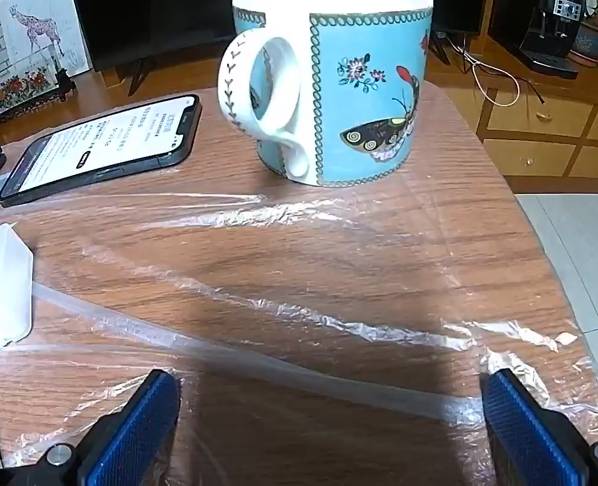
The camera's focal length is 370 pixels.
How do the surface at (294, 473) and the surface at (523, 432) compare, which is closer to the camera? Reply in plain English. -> From the camera's viewpoint, the closer of the surface at (294, 473) and the surface at (523, 432) is the surface at (523, 432).
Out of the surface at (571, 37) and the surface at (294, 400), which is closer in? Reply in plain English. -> From the camera's viewpoint, the closer of the surface at (571, 37) and the surface at (294, 400) is the surface at (294, 400).
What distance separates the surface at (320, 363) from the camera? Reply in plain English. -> The distance between the lens and the surface at (320, 363) is 11.4 centimetres.
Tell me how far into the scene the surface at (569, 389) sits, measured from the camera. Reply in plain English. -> Along the camera's viewing axis, the surface at (569, 389) is 9.6 centimetres out.
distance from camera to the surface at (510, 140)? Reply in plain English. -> The surface at (510, 140) sits 108.4 centimetres from the camera.
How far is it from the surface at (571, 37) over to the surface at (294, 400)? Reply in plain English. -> The Euclidean distance from the surface at (571, 37) to the surface at (294, 400) measures 142.9 centimetres.
